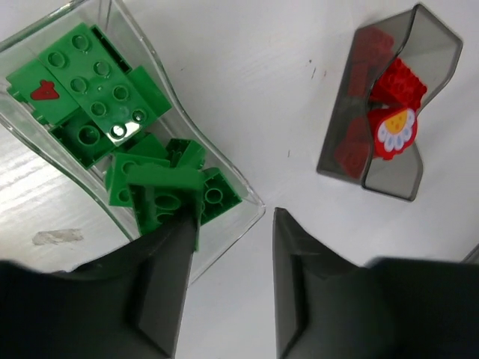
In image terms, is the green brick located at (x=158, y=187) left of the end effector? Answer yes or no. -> yes
